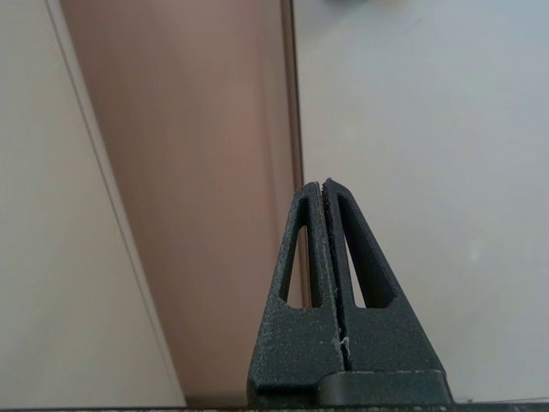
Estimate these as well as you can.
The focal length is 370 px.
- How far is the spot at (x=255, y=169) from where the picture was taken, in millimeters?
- 614 millimeters
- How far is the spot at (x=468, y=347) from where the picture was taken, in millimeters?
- 716 millimeters
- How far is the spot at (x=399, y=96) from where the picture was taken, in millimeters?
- 511 millimeters
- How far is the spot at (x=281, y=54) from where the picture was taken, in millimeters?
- 527 millimeters
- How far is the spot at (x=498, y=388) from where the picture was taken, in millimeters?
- 767 millimeters
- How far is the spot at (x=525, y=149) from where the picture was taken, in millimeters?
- 535 millimeters
